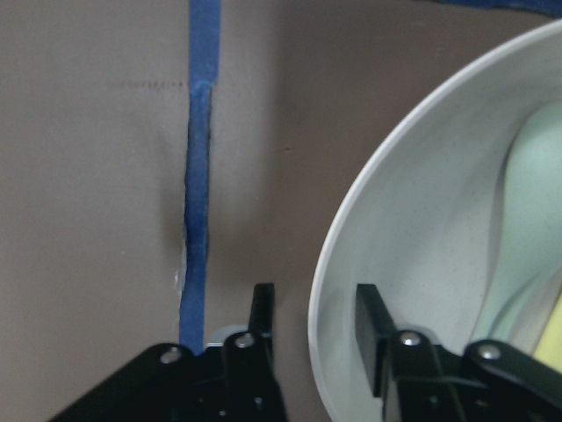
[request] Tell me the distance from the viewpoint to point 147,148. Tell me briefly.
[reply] The distance between the lens and point 147,148 is 14.6 centimetres.
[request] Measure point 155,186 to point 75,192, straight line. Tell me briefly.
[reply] distance from point 155,186 to point 75,192 is roughly 2.9 centimetres
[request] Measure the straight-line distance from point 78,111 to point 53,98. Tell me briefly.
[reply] Point 53,98 lies at a distance from point 78,111 of about 0.9 centimetres.
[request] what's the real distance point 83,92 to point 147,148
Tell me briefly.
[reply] A string stretched from point 83,92 to point 147,148 would measure 2.7 centimetres.
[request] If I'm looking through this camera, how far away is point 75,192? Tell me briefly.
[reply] The camera is separated from point 75,192 by 14.9 centimetres.
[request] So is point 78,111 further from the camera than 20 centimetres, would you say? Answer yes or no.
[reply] No
